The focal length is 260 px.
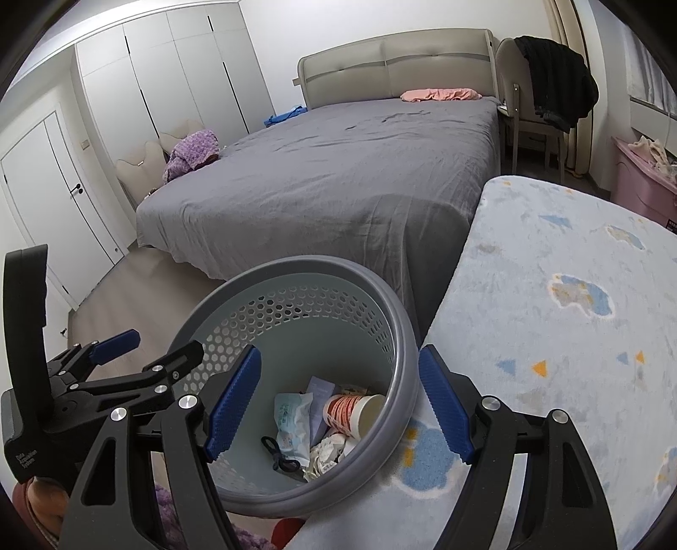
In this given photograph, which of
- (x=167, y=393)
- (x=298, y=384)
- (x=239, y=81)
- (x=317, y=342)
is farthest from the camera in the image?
(x=239, y=81)

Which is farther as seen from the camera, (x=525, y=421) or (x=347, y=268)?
(x=347, y=268)

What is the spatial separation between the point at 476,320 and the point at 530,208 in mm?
238

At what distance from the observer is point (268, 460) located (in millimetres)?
302

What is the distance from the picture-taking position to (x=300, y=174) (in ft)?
1.58

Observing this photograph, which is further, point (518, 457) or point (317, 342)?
point (317, 342)

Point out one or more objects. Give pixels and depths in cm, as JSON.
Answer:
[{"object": "red-and-white paper cup", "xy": [356, 415], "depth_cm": 29.9}, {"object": "grey perforated basket", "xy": [296, 265], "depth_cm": 29.5}]

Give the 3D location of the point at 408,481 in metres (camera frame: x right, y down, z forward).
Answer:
(0.044, 0.124, 0.129)

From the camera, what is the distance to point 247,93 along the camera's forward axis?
2.21 m

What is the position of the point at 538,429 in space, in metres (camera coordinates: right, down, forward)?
(0.071, 0.051, 0.062)

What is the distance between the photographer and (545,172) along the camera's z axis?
121.7 centimetres

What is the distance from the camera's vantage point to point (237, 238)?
1.819 ft

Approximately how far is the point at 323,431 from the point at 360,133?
0.82 metres

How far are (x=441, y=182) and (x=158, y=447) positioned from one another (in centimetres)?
40.9

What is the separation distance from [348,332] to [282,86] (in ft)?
10.46

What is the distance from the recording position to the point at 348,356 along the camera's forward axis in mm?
360

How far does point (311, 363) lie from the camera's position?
0.39 metres

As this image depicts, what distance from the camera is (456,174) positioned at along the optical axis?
35.6 centimetres
